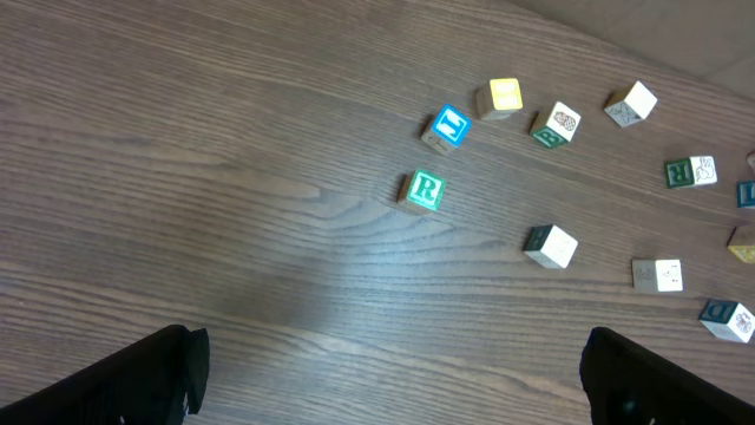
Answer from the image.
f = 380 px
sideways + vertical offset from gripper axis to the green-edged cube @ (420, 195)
Right by 4 cm and down by 6 cm.
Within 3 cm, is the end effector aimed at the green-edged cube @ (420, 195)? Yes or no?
No.
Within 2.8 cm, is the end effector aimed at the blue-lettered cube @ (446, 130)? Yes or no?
No.
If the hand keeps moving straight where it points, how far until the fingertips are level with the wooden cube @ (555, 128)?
About 30 cm.
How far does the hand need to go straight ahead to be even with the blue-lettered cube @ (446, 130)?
About 27 cm.
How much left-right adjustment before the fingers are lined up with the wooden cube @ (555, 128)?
Right by 17 cm.
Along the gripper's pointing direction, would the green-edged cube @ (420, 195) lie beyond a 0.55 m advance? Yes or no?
No.
